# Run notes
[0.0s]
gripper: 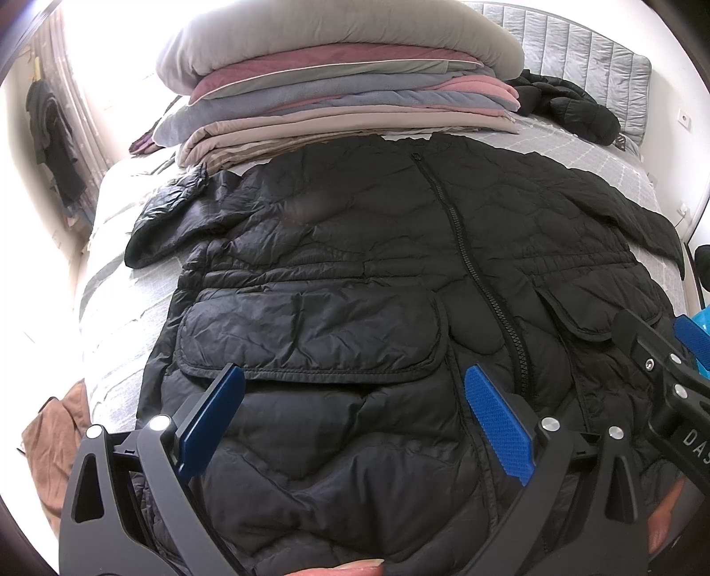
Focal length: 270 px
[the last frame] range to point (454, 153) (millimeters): 425
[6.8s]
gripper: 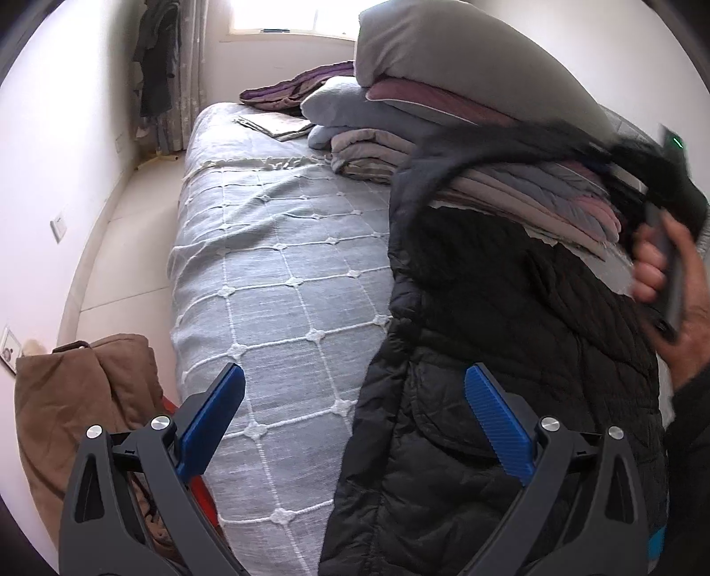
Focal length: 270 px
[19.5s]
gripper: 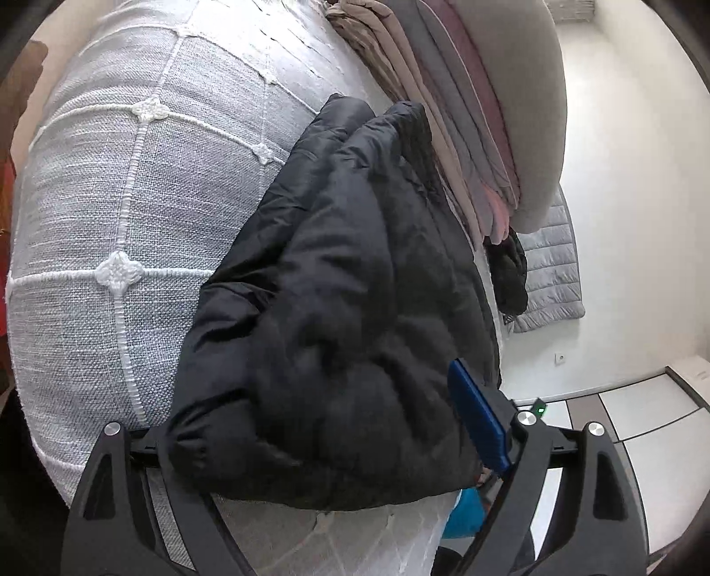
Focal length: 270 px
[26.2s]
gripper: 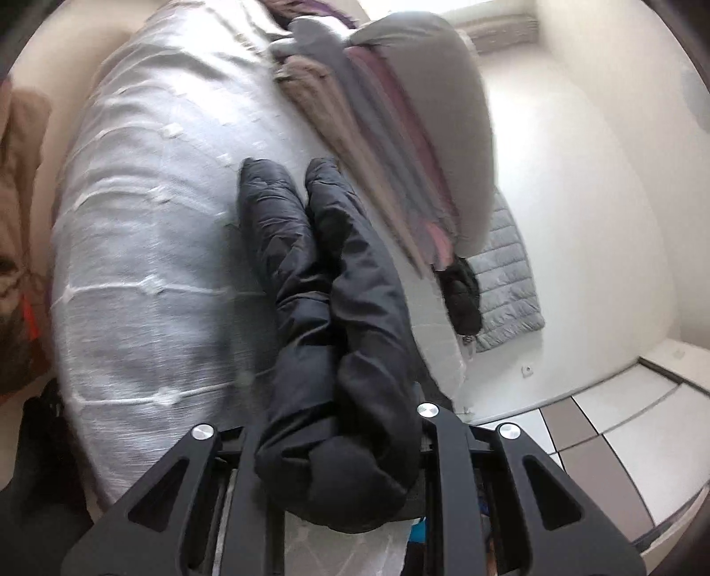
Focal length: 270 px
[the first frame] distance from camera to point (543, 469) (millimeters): 43
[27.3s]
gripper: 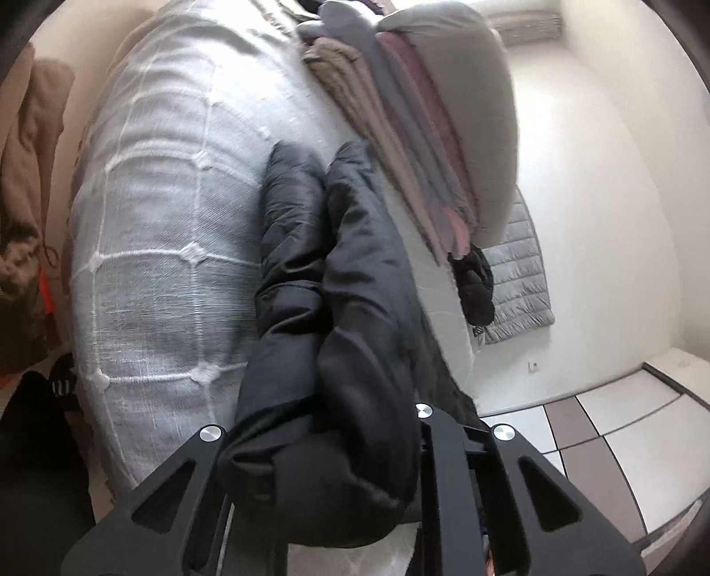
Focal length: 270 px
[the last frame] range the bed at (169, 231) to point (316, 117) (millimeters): 358
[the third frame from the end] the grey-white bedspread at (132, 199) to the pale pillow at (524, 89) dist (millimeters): 696
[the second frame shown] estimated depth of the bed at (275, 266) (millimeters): 313
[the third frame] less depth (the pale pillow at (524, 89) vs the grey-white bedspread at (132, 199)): grey-white bedspread
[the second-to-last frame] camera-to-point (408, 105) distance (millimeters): 567
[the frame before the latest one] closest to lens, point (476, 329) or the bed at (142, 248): bed at (142, 248)
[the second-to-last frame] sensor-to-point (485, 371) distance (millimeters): 2010
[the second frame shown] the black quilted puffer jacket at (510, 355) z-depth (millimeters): 266
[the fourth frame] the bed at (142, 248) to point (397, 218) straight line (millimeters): 726
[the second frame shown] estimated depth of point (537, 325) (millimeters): 306
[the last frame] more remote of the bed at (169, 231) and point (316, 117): point (316, 117)
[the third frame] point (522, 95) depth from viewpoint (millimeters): 409
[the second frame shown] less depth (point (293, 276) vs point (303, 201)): point (293, 276)
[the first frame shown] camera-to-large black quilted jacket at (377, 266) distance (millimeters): 247
